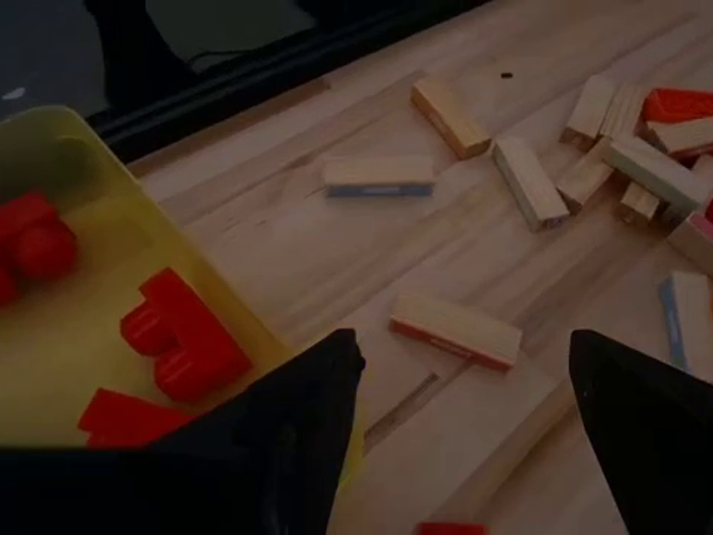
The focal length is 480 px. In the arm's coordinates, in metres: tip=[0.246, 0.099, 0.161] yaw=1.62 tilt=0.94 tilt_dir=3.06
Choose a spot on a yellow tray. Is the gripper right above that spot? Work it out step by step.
Yellow tray: at (37, 351)
Where the gripper would land: (393, 483)
Error right in the picture ≈ -0.192 m
Error up in the picture ≈ 0.061 m
Picture right, in the arm's axes = (cos(yaw), sin(yaw)) = (cos(1.62), sin(1.62)) = (-0.049, 0.999)
Picture up, in the arm's axes = (-sin(yaw), cos(yaw)) = (-0.999, -0.049)
Move = error right × picture right + error up × picture up = -0.192 × (-0.049, 0.999) + 0.061 × (-0.999, -0.049) = (-0.052, -0.195) m
Target = tip + move = (0.246, 0.099) + (-0.052, -0.195) = (0.194, -0.096) m
Distance to move = √((-0.052)² + (-0.195)²) = 0.202 m
Lined up (within 0.02 m)? 0.202 ≥ 0.02, so no
